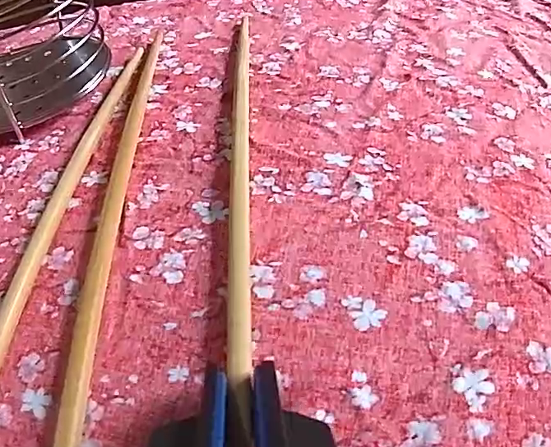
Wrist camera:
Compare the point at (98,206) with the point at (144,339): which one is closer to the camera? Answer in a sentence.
Of the point at (98,206) and the point at (144,339), nearest the camera position is the point at (144,339).
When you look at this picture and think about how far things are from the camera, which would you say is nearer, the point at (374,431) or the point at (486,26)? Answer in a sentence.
The point at (374,431) and the point at (486,26) differ in depth, and the closer of them is the point at (374,431).
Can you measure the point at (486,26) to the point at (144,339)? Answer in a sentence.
The direct distance between the point at (486,26) and the point at (144,339) works out to 274 millimeters.
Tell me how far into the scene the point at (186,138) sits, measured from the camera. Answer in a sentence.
Along the camera's viewing axis, the point at (186,138) is 204 millimeters out.
